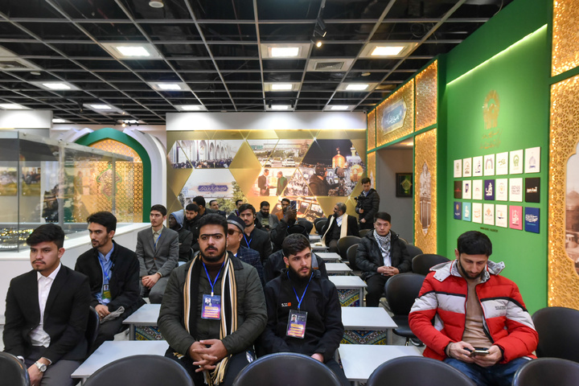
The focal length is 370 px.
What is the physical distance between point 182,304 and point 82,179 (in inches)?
202

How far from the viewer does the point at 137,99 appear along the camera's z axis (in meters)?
9.80

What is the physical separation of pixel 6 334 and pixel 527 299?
4.89 meters

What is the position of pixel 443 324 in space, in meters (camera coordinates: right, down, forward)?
(0.99, 0.84, 2.36)

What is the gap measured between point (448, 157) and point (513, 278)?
2.43 meters

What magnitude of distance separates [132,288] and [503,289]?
2.95m

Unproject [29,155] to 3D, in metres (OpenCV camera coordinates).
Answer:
(-3.59, -0.52, 5.07)

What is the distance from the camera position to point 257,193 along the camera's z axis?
11.5m

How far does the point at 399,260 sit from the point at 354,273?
42.4 inches

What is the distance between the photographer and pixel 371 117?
11.0 m

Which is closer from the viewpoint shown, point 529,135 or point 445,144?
point 529,135

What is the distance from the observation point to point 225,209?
11.5 meters

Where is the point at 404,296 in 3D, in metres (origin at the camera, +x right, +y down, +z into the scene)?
(1.07, 0.96, 3.40)

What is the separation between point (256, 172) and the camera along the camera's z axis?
1155cm

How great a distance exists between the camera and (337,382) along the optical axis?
1.61m

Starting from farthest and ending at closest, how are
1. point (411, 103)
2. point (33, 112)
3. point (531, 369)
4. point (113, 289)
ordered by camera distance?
point (33, 112), point (411, 103), point (113, 289), point (531, 369)

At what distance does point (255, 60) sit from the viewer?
702 centimetres

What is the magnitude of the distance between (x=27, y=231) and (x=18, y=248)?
26 centimetres

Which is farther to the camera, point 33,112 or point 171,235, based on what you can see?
point 33,112

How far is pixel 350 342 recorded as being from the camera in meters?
2.91

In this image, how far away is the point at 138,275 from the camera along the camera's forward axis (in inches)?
133

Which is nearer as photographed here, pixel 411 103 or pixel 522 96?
pixel 522 96

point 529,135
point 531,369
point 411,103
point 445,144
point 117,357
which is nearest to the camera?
point 531,369
